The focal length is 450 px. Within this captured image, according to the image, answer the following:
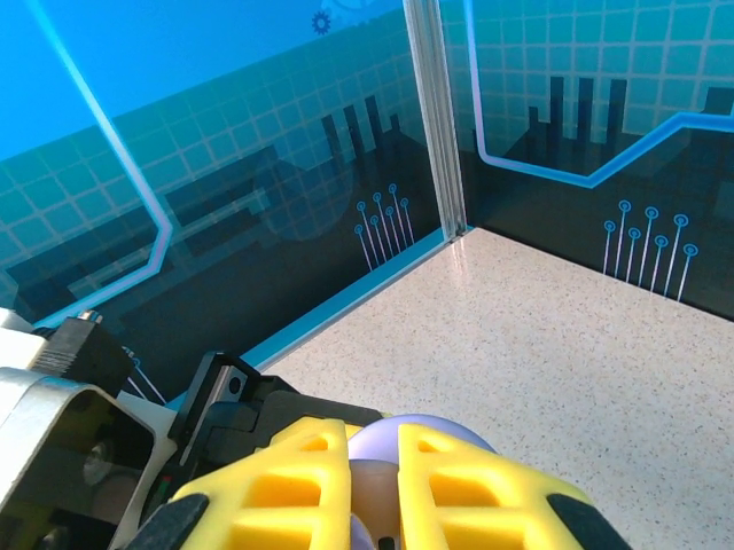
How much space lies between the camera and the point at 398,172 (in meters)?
0.828

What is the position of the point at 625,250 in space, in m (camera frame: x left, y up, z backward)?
(-0.382, 0.044, -0.663)

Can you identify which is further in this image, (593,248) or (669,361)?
(593,248)

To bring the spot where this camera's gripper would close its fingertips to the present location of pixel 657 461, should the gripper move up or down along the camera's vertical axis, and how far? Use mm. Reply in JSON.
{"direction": "down", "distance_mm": 157}

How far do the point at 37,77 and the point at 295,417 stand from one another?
556 millimetres

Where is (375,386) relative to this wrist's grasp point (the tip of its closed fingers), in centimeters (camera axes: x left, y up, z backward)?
(-0.9, -11.7, -54.5)

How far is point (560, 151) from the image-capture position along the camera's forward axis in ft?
2.196

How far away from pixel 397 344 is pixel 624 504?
35.1 centimetres

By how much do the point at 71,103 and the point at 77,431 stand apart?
559 mm

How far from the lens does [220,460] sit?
0.445 feet

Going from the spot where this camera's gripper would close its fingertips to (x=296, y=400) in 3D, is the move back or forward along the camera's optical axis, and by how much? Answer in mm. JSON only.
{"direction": "forward", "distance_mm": 49}

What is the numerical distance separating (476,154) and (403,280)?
0.264 meters

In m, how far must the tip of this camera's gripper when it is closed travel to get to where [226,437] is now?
0.067

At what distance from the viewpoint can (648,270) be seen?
64.9 centimetres

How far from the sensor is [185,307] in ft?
2.251

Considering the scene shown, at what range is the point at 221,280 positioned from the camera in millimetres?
705

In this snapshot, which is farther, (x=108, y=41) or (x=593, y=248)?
(x=593, y=248)

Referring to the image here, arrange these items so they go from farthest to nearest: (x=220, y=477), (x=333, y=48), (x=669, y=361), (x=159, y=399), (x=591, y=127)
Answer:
(x=159, y=399) > (x=333, y=48) > (x=591, y=127) > (x=669, y=361) > (x=220, y=477)

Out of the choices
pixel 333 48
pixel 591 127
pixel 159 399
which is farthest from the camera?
pixel 159 399

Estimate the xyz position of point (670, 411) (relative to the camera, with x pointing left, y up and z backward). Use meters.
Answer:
(-0.344, -0.151, -0.506)

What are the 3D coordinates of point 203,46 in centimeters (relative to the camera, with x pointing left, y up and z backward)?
(21.1, 29.8, -56.8)

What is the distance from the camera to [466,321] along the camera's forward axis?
698 mm

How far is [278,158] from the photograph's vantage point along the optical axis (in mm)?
683

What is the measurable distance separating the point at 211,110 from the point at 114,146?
131 mm

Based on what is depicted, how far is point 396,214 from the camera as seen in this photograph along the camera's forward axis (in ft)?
2.831

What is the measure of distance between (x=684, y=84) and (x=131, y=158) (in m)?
0.664

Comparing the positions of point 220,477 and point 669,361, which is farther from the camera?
point 669,361
